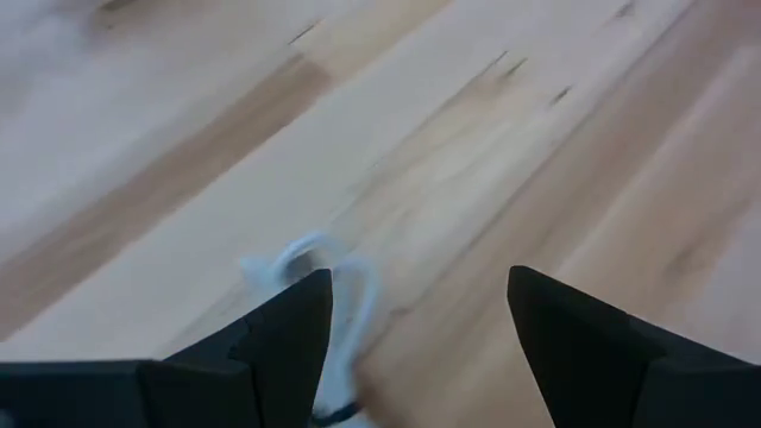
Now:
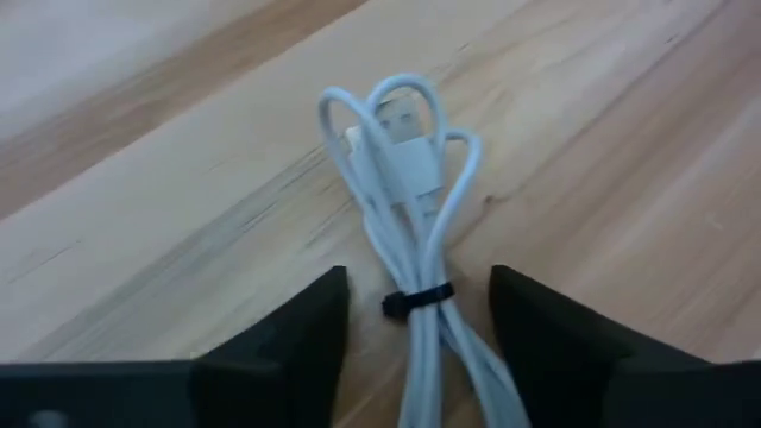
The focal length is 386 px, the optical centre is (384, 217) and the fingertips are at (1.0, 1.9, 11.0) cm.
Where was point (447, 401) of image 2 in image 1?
out of view
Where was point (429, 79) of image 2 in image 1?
[341, 202]
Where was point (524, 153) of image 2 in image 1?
[424, 267]
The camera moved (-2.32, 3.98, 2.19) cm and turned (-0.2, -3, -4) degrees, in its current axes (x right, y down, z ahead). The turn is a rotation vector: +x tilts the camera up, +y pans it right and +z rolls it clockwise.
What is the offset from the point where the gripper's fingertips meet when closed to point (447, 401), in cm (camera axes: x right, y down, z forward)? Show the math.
Same point in image 1: out of view, so can't triangulate
Depth by eye ≈ 9.2 cm
Right of the camera = (x - centre x) * depth / focal length = (447 - 384) * 9.2 / 386 = 1.5 cm
Down from the camera = (y - centre y) * depth / focal length = (401 - 217) * 9.2 / 386 = 4.4 cm
From the fingertips = (right, down, depth) - fingertips = (1.5, 4.4, 9.2) - (1.0, 1.9, 11.0) = (0.5, 2.5, -1.8) cm
If I closed now, would that point be between the fingertips? maybe
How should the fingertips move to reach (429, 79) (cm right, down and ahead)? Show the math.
Same point in image 1: (341, 202)
Lens distortion: small
Without the rotation = (341, 202) rotated by (0.2, 3, 4) degrees = (363, 198)
Parallax in y = 198 - 79 = 119 px
Pixels from centre = 198 - 217 = -19 px
Depth = (focal length * move down - pixels from centre * move ahead) / parallax = (386 * 3.98 - (-19) * 2.19) / 119 = (1536.28 - (-41.61)) / 119 = 1577.89 / 119 = 13.3 cm
Right of the camera = (x - centre x) * depth / focal length = (429 - 384) * 13.3 / 386 = 1.6 cm
Down from the camera = (y - centre y) * depth / focal length = (79 - 217) * 13.3 / 386 = -4.8 cm
From the fingertips = (right, down, depth) - fingertips = (1.6, -4.8, 13.3) - (1.0, 1.9, 11.0) = (0.6, -6.7, 2.3) cm
If I closed now, would that point be between the fingertips? no
